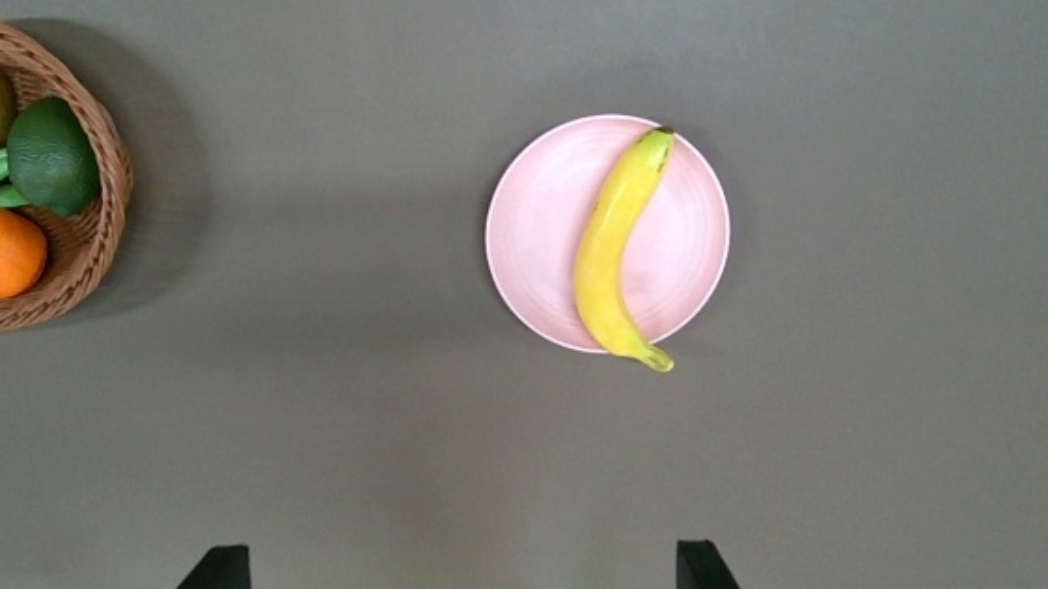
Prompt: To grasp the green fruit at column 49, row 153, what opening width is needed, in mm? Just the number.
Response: 64

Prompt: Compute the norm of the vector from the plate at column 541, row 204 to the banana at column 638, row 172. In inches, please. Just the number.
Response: 3.4

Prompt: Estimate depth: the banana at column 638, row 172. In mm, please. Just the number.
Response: 561

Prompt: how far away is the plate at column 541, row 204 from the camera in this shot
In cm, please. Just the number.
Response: 60.2

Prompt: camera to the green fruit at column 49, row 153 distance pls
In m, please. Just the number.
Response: 0.533

